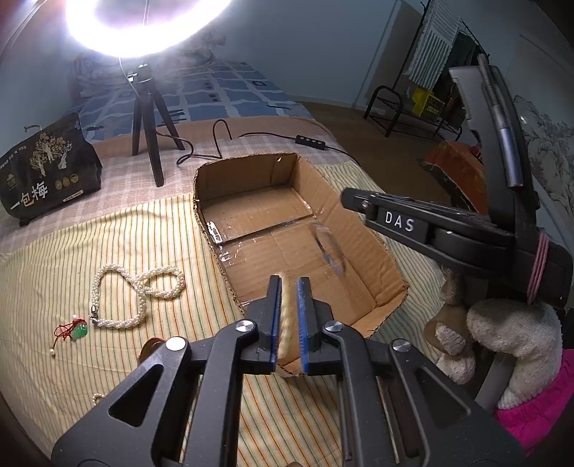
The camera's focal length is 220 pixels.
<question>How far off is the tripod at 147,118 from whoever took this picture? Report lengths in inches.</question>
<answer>10.4in</answer>
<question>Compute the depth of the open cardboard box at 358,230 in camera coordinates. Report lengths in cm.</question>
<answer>27.3cm</answer>
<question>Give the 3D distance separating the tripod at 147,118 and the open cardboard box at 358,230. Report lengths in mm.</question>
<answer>355mm</answer>
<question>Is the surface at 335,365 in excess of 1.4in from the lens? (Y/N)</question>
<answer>Y</answer>
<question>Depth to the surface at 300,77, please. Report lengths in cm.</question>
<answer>150.9cm</answer>
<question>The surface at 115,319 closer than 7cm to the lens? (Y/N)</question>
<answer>N</answer>
